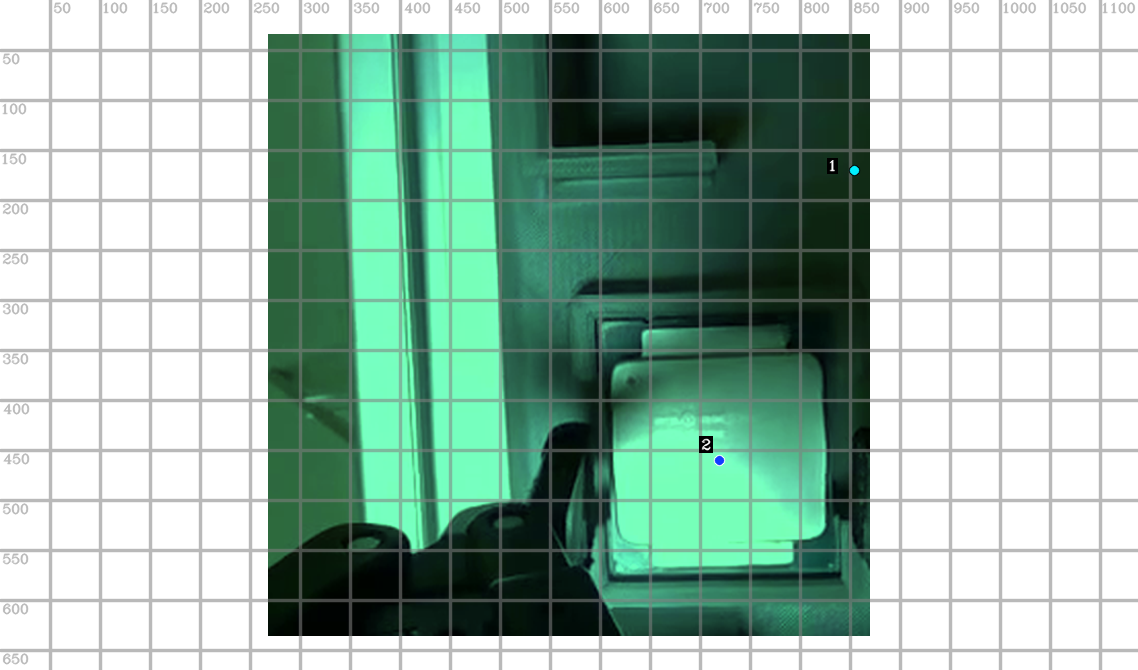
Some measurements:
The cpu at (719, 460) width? About 0.042 meters across.
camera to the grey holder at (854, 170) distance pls Roughly 0.169 meters from the viewpoint.
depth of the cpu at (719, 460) Roughly 0.158 meters from the viewpoint.
